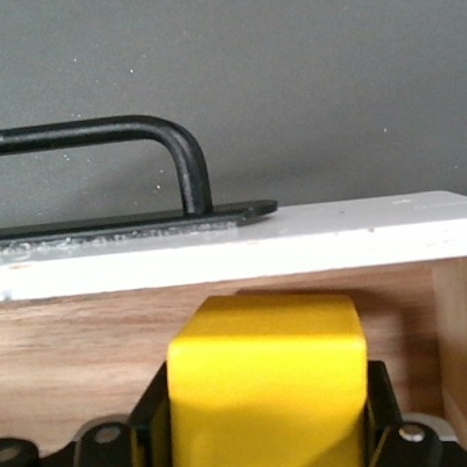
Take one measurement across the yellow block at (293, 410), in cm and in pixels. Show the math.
Real span ≈ 4.6 cm
Edge pixels: (171, 410), (363, 410)
Apparent span = 363 - 171 = 192 px
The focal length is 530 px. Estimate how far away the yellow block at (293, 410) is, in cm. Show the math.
Distance from the camera = focal length × real span / apparent span = 530 × 4.6 / 192 = 12.7 cm
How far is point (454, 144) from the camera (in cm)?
30.5
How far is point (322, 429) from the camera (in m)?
0.125
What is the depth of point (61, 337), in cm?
19.4
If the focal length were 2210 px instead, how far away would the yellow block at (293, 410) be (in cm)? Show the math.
Distance from the camera = focal length × real span / apparent span = 2210 × 4.6 / 192 = 52.9 cm
